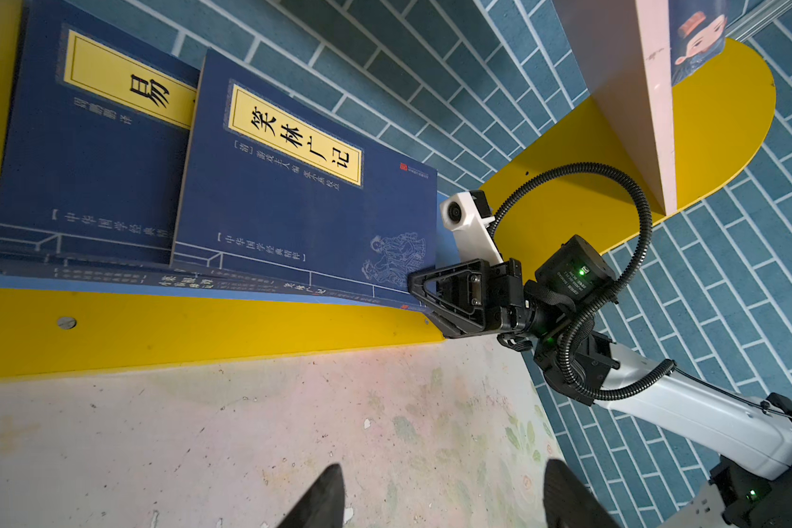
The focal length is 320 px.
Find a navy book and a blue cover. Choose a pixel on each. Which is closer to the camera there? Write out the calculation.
Navy book: pixel (305, 205), depth ≈ 21.6 cm
Blue cover: pixel (92, 161), depth ≈ 15.6 cm
Comparison: 15.6 < 21.6
Closer: blue cover
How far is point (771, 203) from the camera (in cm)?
61.9
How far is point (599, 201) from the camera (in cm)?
44.4
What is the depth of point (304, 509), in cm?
7.4
